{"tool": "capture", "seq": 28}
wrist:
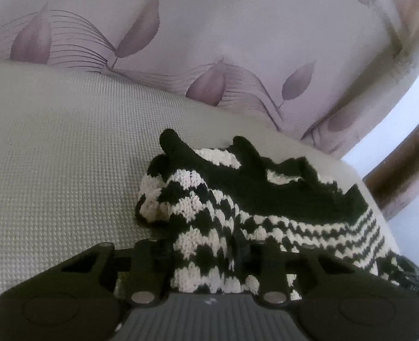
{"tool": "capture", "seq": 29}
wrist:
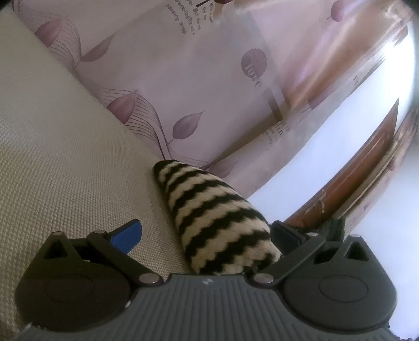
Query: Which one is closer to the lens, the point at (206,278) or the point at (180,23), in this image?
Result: the point at (206,278)
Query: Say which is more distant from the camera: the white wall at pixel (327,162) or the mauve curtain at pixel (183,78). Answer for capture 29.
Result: the white wall
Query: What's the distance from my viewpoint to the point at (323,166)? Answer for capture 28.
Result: approximately 0.476 metres
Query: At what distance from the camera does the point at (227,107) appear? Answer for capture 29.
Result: approximately 0.466 metres
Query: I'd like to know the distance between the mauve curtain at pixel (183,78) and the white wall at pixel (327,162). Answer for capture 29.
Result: approximately 0.832 metres
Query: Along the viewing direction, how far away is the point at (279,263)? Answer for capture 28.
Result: approximately 0.077 metres
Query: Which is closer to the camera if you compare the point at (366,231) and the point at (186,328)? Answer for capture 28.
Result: the point at (186,328)
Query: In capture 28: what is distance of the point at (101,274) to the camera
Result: approximately 0.068 metres
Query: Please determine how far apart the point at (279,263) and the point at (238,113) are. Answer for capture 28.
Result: approximately 0.315 metres
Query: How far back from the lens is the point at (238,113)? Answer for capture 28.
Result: approximately 0.364 metres
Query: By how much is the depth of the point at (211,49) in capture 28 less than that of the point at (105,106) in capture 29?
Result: 0.091 metres
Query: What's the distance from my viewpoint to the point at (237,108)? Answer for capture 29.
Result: approximately 0.477 metres
